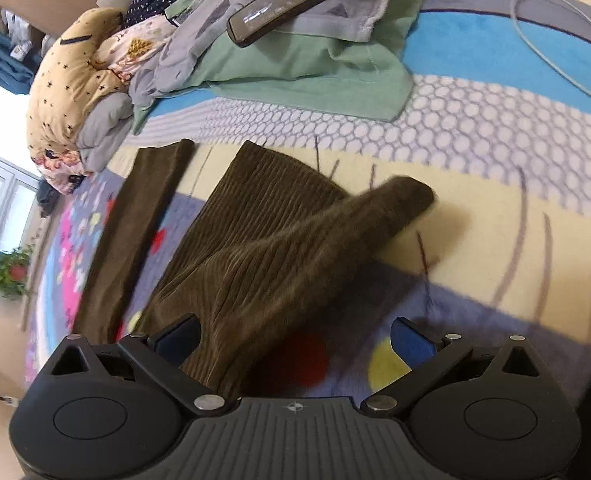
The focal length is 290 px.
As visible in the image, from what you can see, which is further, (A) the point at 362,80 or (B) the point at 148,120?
(B) the point at 148,120

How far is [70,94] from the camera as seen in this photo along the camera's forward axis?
616 millimetres

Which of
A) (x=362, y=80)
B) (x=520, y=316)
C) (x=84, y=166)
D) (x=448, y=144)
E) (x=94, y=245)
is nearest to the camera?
(x=520, y=316)

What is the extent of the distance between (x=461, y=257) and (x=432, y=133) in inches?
3.74

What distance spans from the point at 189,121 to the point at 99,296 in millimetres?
353

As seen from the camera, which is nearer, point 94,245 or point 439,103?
point 439,103

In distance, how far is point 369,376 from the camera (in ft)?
0.499

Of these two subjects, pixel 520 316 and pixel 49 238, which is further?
pixel 49 238

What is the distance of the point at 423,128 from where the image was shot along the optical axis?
0.191 metres

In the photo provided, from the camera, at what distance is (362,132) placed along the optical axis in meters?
0.220

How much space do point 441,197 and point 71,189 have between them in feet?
5.040

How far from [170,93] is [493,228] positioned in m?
0.721

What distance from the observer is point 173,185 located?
0.390 meters

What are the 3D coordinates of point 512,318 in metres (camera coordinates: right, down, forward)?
(0.116, 0.041, 0.121)

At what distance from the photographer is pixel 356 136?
0.728 ft

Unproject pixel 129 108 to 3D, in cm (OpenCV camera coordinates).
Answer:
(-50.0, -40.3, 71.8)

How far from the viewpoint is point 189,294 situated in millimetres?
199

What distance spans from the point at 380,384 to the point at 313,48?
0.934 ft

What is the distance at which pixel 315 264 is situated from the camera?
0.466 ft

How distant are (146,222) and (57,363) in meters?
0.385

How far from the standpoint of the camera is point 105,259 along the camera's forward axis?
1.581 feet

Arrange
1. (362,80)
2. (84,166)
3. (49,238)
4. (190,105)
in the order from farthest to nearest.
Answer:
(49,238), (84,166), (190,105), (362,80)

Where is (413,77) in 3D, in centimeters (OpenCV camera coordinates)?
(10.2, -14.3, 21.2)
